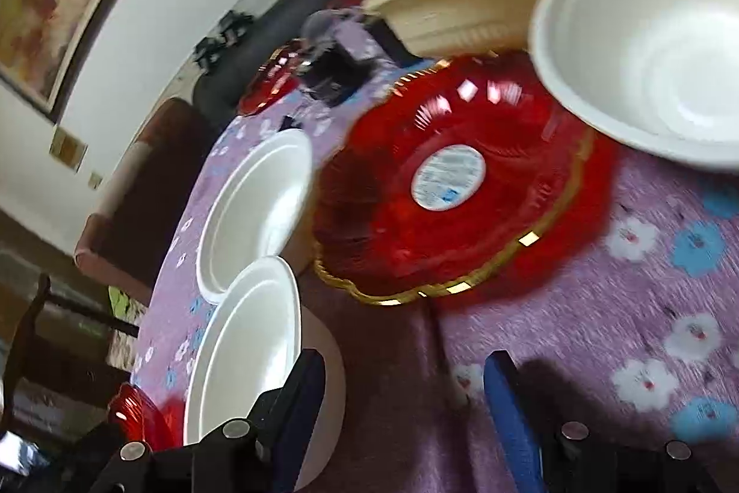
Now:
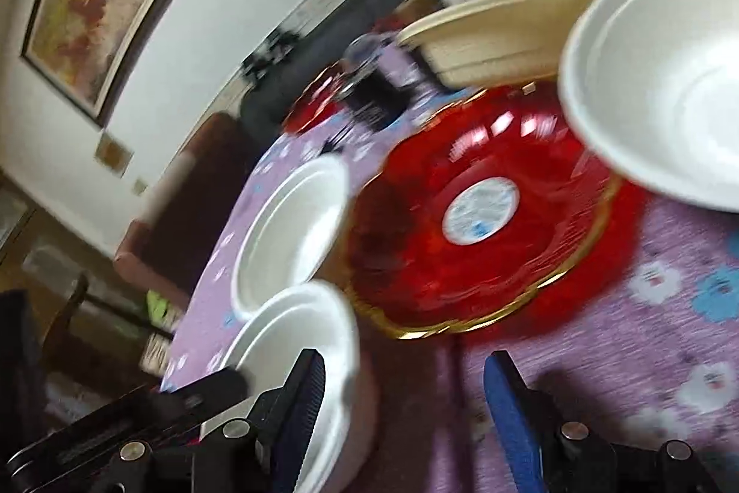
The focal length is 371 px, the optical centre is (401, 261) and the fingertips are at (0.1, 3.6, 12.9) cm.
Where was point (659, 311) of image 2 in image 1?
[638, 266]
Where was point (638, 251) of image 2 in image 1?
[613, 209]
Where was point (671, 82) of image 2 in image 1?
[641, 48]
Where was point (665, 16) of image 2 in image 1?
out of view
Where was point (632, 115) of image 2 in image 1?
[603, 79]
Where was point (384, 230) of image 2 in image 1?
[352, 201]
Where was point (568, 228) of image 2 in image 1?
[540, 190]
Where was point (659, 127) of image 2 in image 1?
[630, 90]
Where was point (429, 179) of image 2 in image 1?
[394, 149]
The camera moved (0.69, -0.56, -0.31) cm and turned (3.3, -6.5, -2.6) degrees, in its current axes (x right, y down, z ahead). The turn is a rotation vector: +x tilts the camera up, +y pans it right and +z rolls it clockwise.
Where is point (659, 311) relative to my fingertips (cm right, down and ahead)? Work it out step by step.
Same point in image 1: (638, 266)
Lens distortion: too large to triangulate
Depth by eye ≈ 11.2 cm
Right of the camera ≈ 9.6 cm
Down from the camera ≈ 1.9 cm
From the fingertips = (right, down, depth) - fingertips = (9.6, 1.9, 11.2) - (0.1, 3.6, 12.9) = (9.5, -1.7, -1.7) cm
Is that point where the fingertips would close? no
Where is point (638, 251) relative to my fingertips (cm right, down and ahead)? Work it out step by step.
Same point in image 1: (613, 209)
Lens distortion: too large to triangulate
Depth by eye ≈ 12.9 cm
Right of the camera ≈ 9.7 cm
Down from the camera ≈ -0.4 cm
From the fingertips = (right, down, depth) - fingertips = (9.7, -0.4, 12.9) - (0.1, 3.6, 12.9) = (9.6, -4.0, 0.0) cm
Is that point where the fingertips would close? no
